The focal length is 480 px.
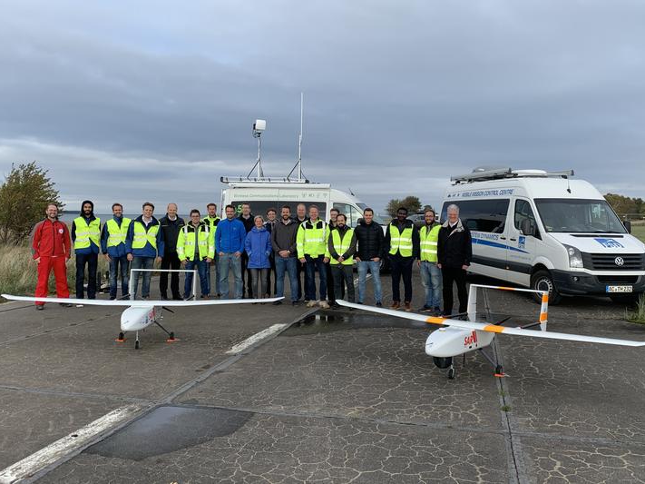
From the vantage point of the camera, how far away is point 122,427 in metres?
3.88

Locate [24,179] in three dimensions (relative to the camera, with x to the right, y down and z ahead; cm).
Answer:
(-1184, -249, 1937)

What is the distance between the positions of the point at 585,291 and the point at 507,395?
4.89 m

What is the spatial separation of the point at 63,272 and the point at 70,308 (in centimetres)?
67

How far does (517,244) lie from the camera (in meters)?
9.91

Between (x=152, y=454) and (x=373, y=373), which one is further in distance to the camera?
(x=373, y=373)

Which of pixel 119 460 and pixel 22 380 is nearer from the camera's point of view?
pixel 119 460

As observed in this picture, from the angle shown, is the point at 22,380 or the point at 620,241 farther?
the point at 620,241

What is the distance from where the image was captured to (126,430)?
3.81 metres

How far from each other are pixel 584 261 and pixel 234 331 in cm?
622

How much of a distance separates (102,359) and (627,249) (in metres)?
8.75

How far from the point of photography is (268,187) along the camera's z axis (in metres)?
12.5

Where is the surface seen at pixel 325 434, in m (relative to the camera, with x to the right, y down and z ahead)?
(0.02, 1.50, 3.75)

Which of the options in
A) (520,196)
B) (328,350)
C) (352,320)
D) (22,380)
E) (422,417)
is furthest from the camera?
(520,196)

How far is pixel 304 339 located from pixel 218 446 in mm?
3189

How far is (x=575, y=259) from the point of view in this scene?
8.57 m

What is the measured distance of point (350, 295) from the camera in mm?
8938

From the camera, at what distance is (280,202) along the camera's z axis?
41.2 feet

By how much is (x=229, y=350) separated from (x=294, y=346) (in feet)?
2.75

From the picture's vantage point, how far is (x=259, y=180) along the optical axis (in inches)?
510

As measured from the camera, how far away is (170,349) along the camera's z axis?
6.30 m

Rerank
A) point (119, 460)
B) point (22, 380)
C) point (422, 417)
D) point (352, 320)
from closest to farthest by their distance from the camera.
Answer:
point (119, 460)
point (422, 417)
point (22, 380)
point (352, 320)

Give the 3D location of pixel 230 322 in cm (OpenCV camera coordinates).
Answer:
(-148, 131, 783)
